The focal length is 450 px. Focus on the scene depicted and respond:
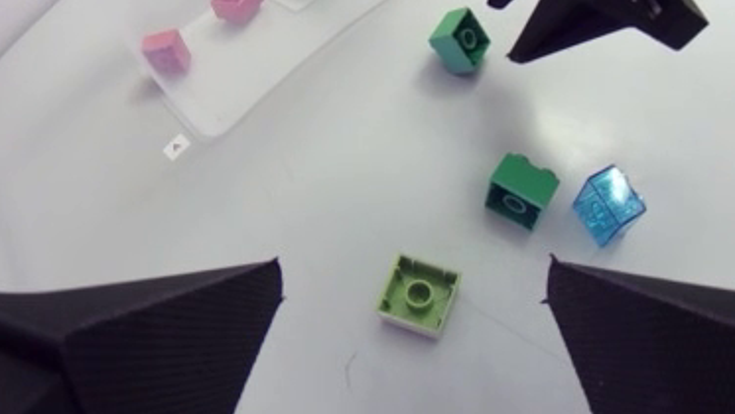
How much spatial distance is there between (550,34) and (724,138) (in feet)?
0.558

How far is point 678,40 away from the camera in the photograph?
138 mm

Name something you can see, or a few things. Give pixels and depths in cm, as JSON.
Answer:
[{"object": "lime brick", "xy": [420, 292], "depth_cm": 21.2}, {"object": "blue brick", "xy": [611, 204], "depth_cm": 20.0}]

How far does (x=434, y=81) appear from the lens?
28.5cm

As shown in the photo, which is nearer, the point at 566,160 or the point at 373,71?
the point at 566,160

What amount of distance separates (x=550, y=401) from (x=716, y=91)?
255 mm

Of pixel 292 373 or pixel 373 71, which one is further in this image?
pixel 373 71

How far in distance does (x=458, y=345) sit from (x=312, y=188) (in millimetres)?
122

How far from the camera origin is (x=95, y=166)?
0.974ft

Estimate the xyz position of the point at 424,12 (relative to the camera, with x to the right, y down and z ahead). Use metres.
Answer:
(0.042, -0.148, 0.317)

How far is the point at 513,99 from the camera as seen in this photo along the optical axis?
10.67 inches

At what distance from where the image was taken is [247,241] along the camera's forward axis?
0.254m

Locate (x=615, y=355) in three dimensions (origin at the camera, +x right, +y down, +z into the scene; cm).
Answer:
(4.7, 3.0, 7.4)

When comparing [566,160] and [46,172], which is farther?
[46,172]

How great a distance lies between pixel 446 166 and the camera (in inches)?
10.11

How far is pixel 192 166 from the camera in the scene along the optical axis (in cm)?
28.2

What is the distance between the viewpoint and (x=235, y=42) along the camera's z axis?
236 mm
